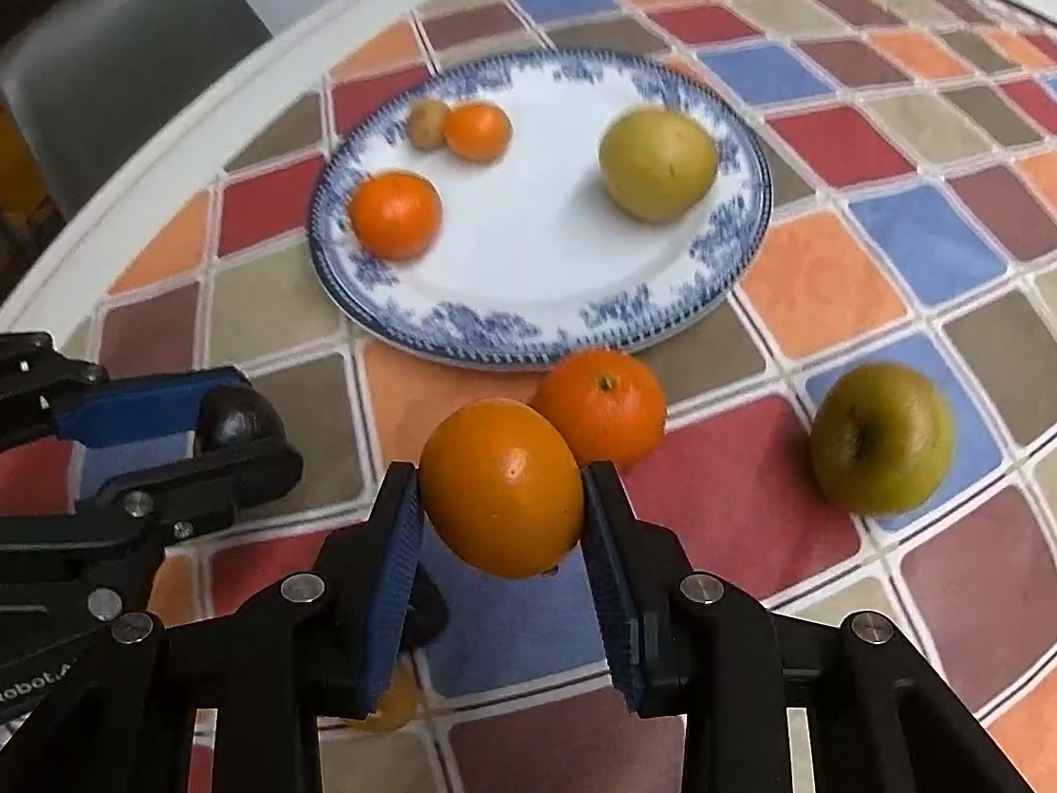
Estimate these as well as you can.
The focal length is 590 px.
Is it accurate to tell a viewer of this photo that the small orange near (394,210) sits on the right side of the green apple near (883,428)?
No.
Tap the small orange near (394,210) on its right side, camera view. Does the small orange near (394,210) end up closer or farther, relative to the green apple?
Farther.
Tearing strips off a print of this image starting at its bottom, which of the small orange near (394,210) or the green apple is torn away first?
The green apple.
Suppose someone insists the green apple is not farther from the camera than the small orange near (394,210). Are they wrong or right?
Right.
